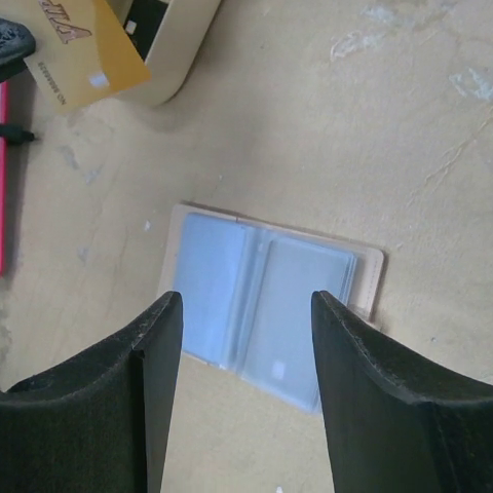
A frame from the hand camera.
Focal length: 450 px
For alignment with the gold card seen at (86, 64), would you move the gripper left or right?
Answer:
Left
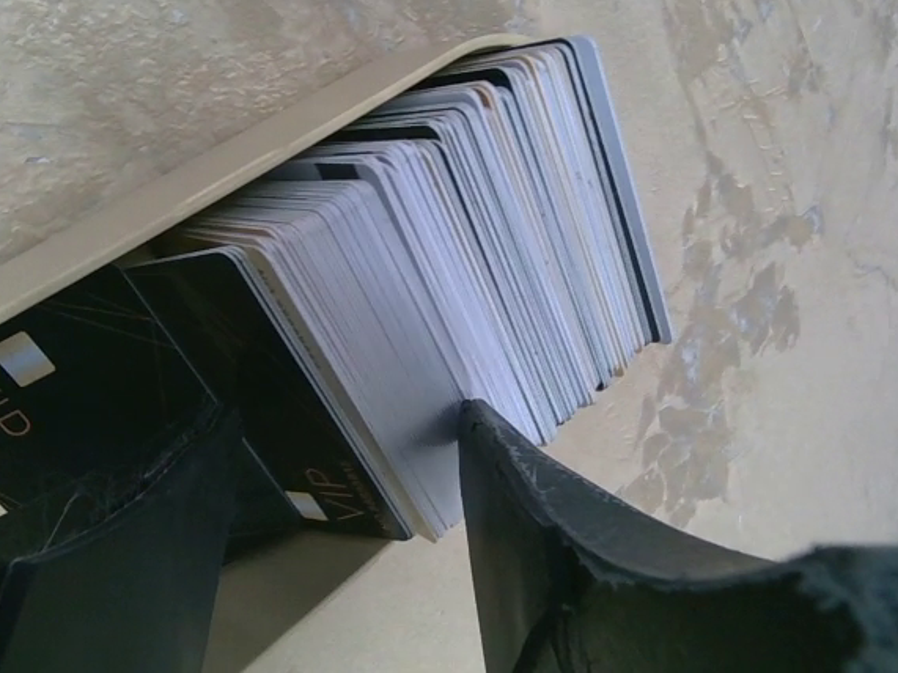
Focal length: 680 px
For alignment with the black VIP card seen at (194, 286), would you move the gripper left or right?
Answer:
Left
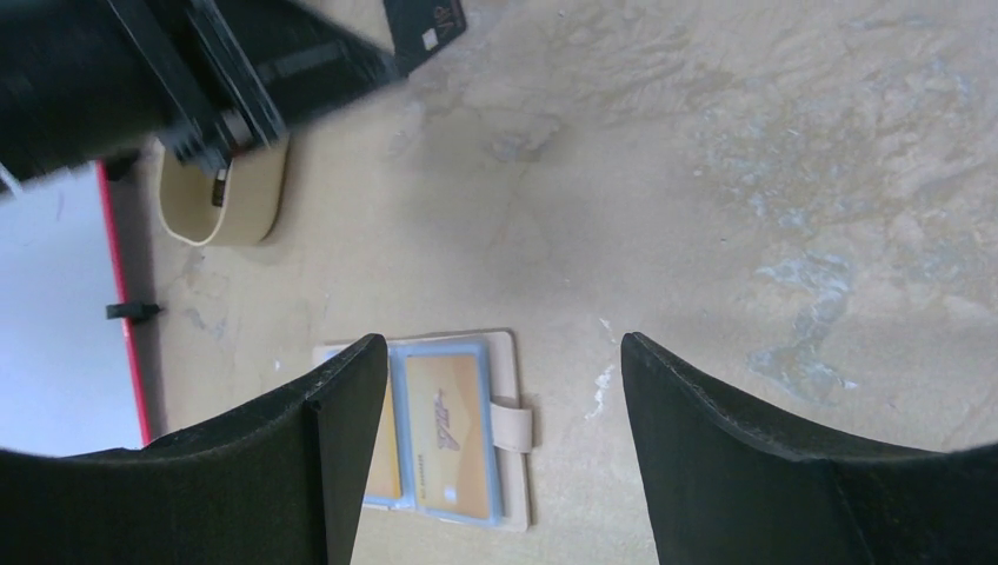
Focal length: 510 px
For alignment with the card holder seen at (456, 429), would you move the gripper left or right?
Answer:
Left
